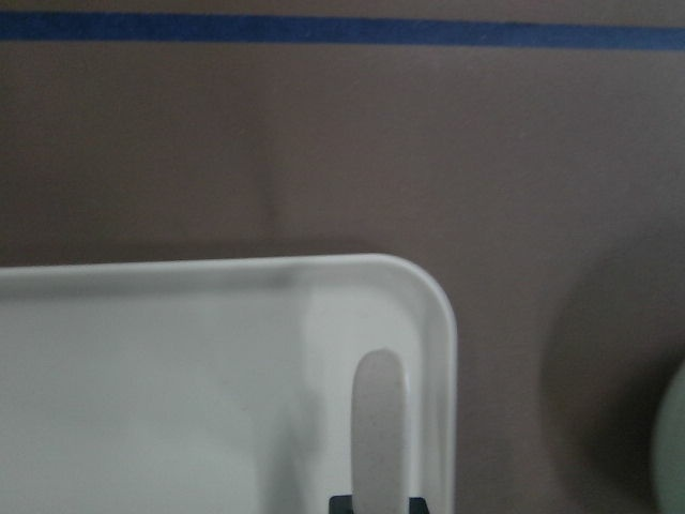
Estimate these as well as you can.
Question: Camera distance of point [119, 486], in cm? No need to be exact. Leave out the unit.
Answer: 18

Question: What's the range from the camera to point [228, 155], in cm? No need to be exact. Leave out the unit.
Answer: 18

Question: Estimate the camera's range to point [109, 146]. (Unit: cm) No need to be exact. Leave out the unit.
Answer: 17

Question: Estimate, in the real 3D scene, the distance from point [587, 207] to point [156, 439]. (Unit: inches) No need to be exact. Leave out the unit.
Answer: 7

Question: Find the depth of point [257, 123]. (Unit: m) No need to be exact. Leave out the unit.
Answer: 0.18

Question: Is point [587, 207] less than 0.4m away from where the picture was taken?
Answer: Yes

